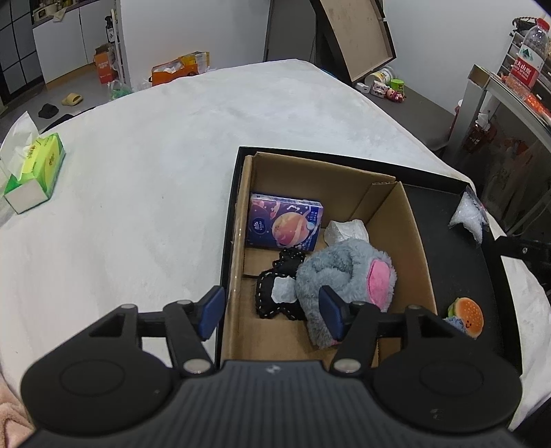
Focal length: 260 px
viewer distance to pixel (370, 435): 35mm
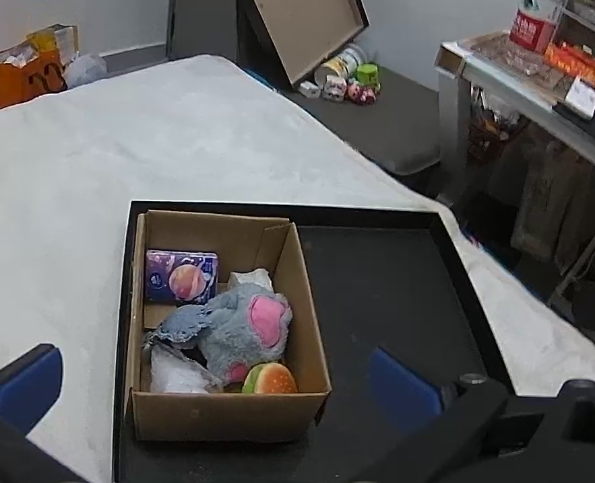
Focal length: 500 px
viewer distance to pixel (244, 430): 401mm
